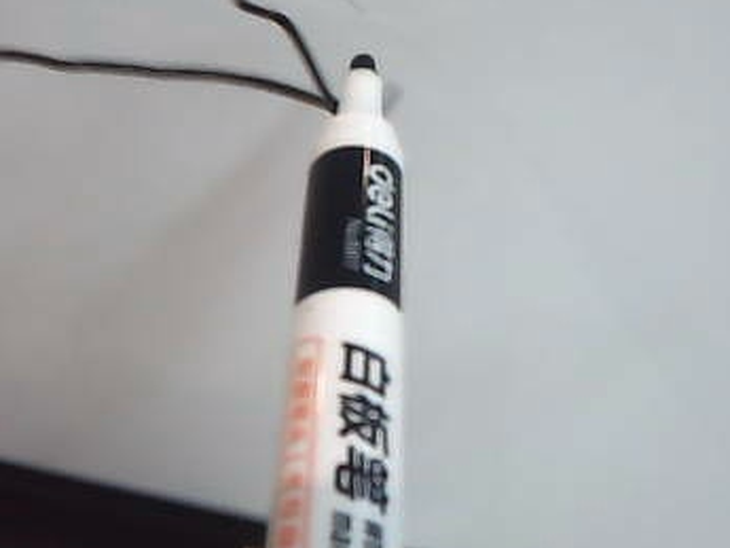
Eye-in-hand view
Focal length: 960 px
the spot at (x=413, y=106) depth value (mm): 213
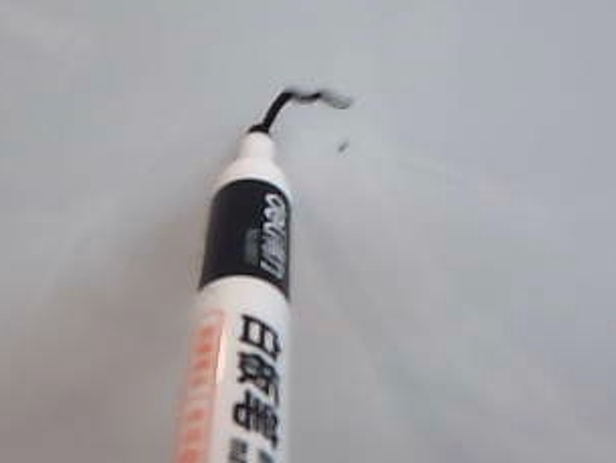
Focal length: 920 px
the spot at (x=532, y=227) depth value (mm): 183
